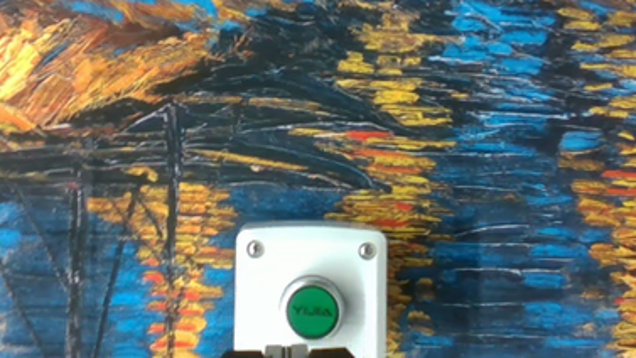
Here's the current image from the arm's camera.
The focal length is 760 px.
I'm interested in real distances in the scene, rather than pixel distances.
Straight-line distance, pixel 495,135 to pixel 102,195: 21.6cm.
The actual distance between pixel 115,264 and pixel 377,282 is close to 14.9cm.
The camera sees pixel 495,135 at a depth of 41.8cm.
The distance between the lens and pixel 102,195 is 41.0cm.
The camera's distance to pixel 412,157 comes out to 41.7cm.
